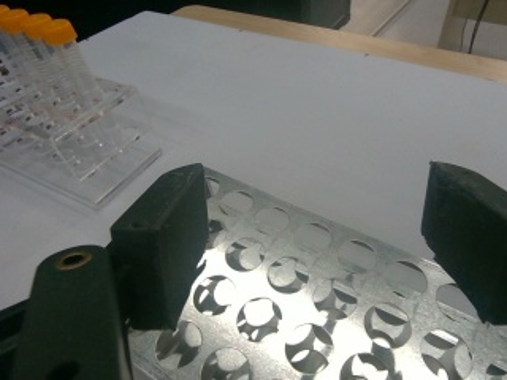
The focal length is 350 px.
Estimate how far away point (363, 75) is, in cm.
41.6
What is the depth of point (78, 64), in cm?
26.7
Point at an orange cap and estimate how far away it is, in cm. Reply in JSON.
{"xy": [59, 34], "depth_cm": 24.4}
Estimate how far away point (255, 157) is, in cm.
32.1
